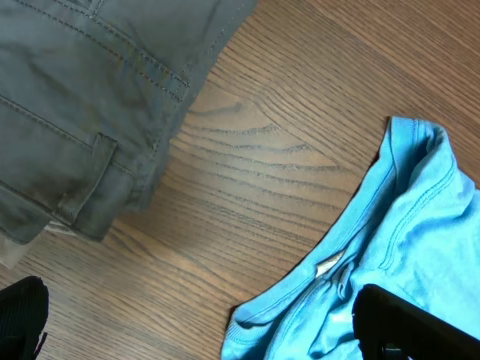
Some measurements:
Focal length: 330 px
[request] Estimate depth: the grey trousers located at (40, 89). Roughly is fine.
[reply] 6 inches
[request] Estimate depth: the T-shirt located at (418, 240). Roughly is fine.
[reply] 10 inches
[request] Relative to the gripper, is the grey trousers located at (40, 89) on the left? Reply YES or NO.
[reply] YES
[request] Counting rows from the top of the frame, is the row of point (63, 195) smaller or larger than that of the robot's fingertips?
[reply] smaller
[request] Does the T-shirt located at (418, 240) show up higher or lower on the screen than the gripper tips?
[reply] higher
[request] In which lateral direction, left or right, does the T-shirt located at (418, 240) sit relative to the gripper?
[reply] right
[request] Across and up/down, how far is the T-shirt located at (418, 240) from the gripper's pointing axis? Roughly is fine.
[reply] 7 inches right, then 3 inches down
